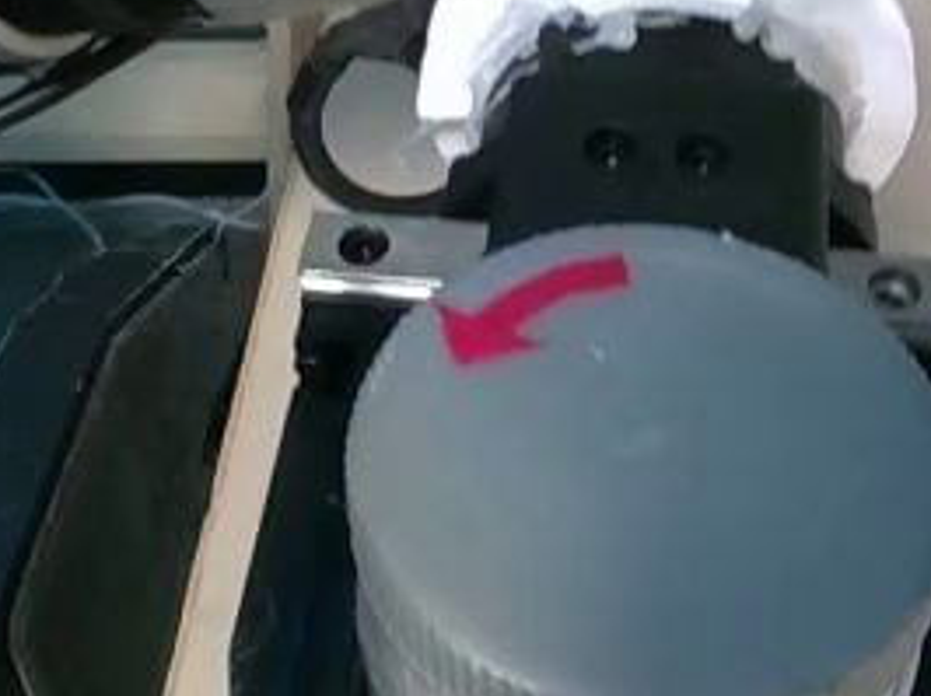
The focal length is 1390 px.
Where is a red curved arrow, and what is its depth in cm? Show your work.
Position in the image: (488, 334)
Edge pixels: (444, 339), (628, 280)
Size in pixels = sqrt((628 - 444)**2 + (339 - 280)**2) = 193 px
Physical size ~ 1.7 cm
Distance = focal length * physical size / size in pixels = 1390 * 1.7 / 193 = 12.2 cm
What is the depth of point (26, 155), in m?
1.233
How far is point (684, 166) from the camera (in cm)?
17.5
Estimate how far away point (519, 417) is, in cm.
10.9
